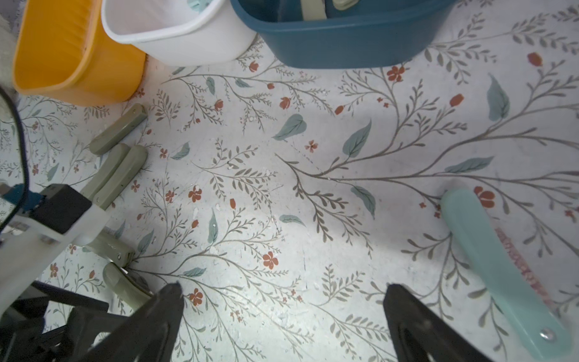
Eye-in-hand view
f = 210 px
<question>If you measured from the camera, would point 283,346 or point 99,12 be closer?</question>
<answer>Point 283,346.</answer>
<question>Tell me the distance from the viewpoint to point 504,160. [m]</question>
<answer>0.149 m.</answer>
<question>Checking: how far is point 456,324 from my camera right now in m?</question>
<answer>0.148 m.</answer>
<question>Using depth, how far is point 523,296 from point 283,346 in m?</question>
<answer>0.167 m.</answer>
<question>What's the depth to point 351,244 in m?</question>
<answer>0.173 m.</answer>
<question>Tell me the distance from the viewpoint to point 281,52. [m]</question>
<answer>0.165 m.</answer>
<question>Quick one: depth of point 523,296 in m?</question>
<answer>0.132 m.</answer>
